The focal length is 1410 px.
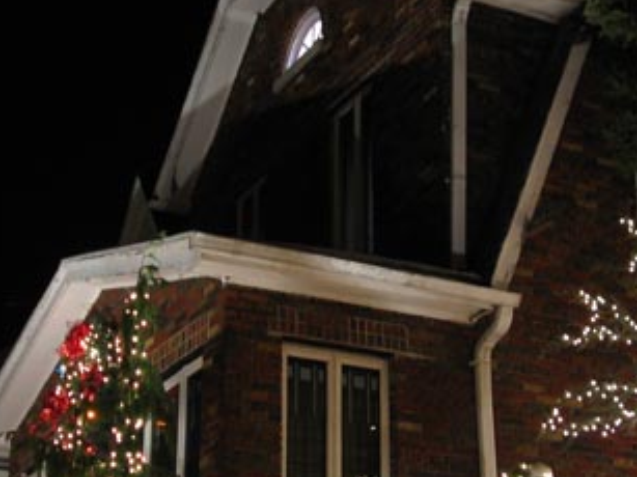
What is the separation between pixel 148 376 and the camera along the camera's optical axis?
32.5ft

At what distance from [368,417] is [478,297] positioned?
1274 millimetres

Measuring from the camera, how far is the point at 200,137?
16724mm

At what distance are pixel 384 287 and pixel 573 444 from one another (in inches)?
80.3

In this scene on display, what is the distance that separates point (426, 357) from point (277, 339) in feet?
4.10

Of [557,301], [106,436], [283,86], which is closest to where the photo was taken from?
[106,436]

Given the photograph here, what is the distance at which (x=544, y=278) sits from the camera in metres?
11.6

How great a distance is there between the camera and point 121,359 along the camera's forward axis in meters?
10.1

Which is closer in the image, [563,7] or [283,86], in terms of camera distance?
[563,7]

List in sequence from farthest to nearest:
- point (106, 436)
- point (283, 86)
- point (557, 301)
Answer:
point (283, 86) > point (557, 301) > point (106, 436)

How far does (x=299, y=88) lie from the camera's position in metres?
14.8

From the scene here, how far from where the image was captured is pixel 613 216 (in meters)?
12.1

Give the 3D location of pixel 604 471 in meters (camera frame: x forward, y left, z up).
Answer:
(11.29, -2.31, -1.88)

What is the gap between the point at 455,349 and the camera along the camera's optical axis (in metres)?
11.2

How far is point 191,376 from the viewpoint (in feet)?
36.8

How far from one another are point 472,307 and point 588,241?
1386 millimetres

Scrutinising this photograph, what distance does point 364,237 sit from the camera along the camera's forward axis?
1290 centimetres

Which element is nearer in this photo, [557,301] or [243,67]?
[557,301]

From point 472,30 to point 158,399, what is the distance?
439cm

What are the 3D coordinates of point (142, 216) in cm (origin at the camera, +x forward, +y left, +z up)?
(1480, 185, 23)

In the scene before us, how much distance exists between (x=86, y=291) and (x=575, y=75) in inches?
181

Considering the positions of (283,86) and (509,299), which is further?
(283,86)

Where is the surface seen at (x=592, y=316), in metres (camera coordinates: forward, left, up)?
(11.49, -2.24, -0.64)
